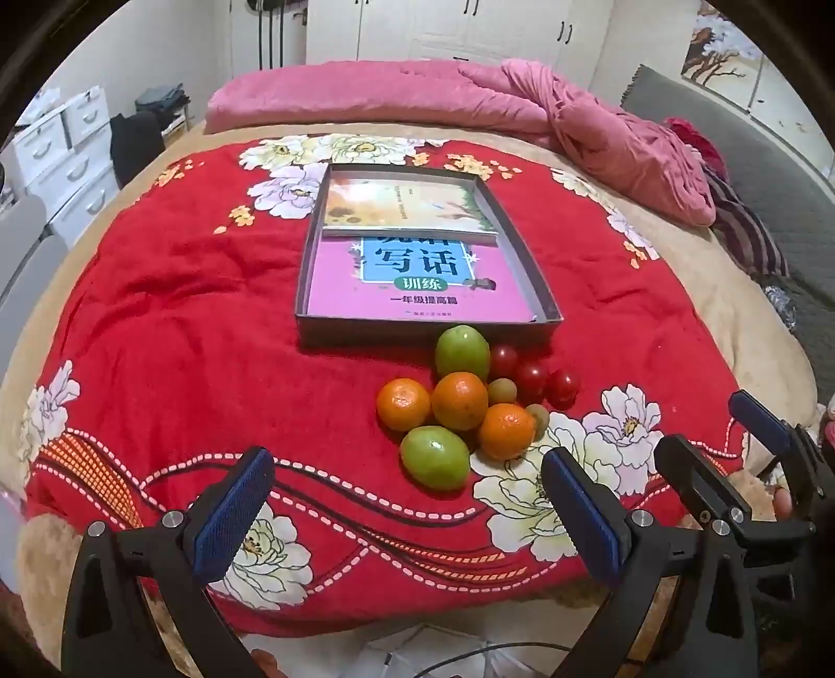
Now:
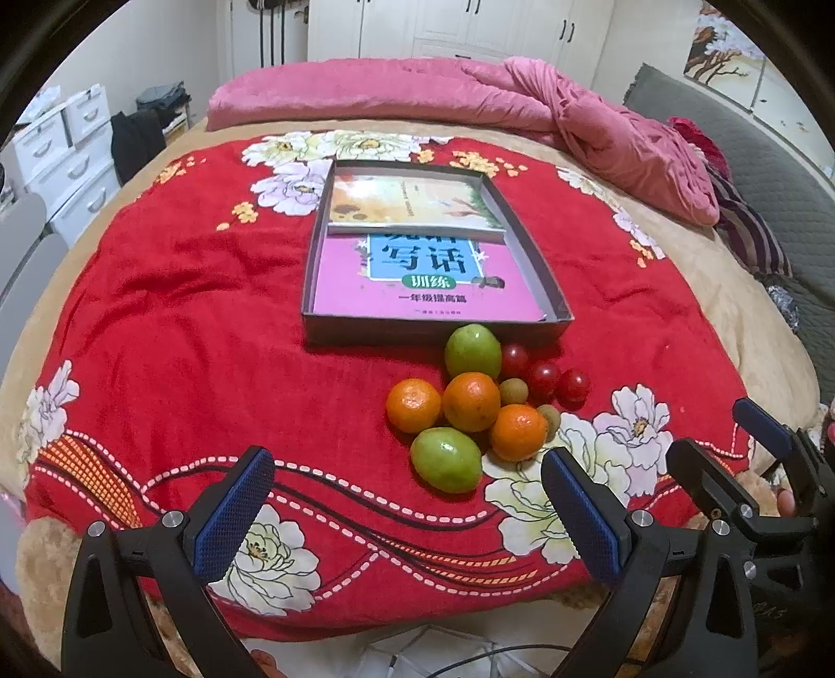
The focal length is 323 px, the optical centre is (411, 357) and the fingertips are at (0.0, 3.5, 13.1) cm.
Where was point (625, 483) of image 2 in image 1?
[615, 482]
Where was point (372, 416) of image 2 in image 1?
[363, 414]
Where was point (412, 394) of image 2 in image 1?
[402, 393]
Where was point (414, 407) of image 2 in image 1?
[403, 406]
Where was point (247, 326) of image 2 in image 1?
[243, 328]
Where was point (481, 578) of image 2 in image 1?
[471, 574]
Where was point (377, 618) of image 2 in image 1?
[368, 612]
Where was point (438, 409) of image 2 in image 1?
[427, 408]
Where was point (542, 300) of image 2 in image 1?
[532, 301]
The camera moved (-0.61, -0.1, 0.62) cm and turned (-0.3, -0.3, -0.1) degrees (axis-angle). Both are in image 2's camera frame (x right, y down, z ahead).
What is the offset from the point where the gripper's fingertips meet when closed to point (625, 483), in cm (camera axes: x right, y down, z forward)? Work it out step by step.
In image 1: (615, 482)
Lens distortion: too large to triangulate
Depth by eye ≈ 20.9 cm
Right of the camera ≈ 17.8 cm
Down from the camera ≈ 10.5 cm
From the fingertips = (right, down, depth) - fingertips = (17.8, 10.5, 20.9) - (0.0, 3.5, 13.1) = (17.8, 7.0, 7.8) cm
Is that point where the fingertips would close? no
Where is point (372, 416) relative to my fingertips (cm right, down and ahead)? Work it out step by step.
In image 1: (363, 414)
Lens distortion: small
With the camera's turn undone = (363, 414) rotated by (0.3, 0.3, 0.1) degrees = (365, 412)
Shift in x = 365 - 372 = -7 px, too small to triangulate
Depth by eye ≈ 22.4 cm
Right of the camera = (x - centre x) * depth / focal length = (372 - 411) * 22.4 / 323 = -2.7 cm
Down from the camera = (y - centre y) * depth / focal length = (416 - 357) * 22.4 / 323 = 4.1 cm
From the fingertips = (right, down, depth) - fingertips = (-2.7, 4.1, 22.4) - (0.0, 3.5, 13.1) = (-2.7, 0.6, 9.3) cm
Is that point where the fingertips would close? no
